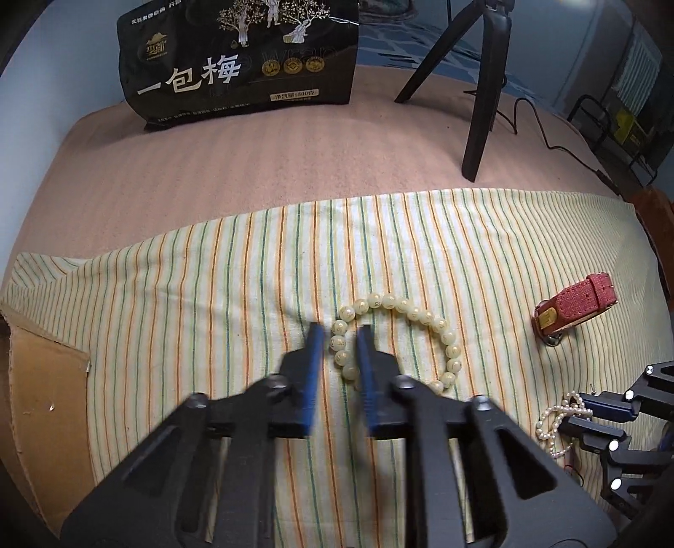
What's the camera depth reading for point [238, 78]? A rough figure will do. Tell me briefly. 18 cm or so.
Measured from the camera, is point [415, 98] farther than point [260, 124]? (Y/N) Y
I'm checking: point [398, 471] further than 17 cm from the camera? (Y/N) N
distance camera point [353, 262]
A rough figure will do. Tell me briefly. About 14 cm.
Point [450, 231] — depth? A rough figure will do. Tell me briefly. Estimated at 15 cm.
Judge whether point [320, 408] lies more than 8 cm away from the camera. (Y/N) Y
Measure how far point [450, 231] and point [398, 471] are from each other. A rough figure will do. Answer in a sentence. The distance is about 14 cm.
